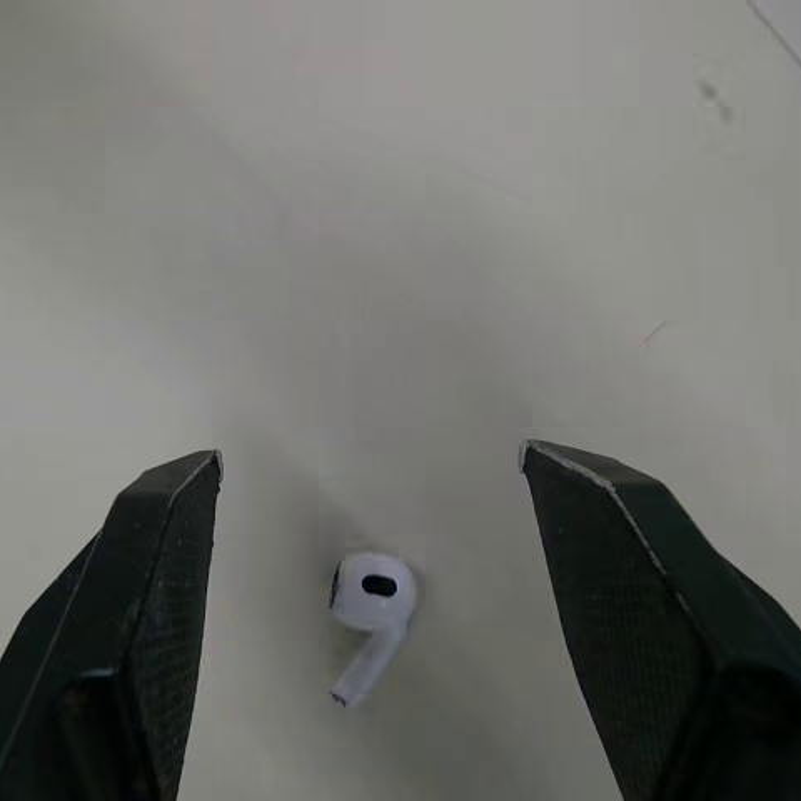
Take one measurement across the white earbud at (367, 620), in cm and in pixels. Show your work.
True span ≈ 2.9 cm
Edges: (351, 706), (381, 555)
Span in the image = √((381 − 351)² + (706 − 555)²) = 154 px
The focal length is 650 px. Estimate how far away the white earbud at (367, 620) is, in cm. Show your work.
Distance = focal length × true span / span in the image = 650 × 2.9 / 154 = 12.2 cm
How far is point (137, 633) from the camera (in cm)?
6.1
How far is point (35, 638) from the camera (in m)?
0.062
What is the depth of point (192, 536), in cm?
8.4
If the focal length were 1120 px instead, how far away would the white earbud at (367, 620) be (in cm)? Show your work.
Distance = focal length × true span / span in the image = 1120 × 2.9 / 154 = 21.1 cm
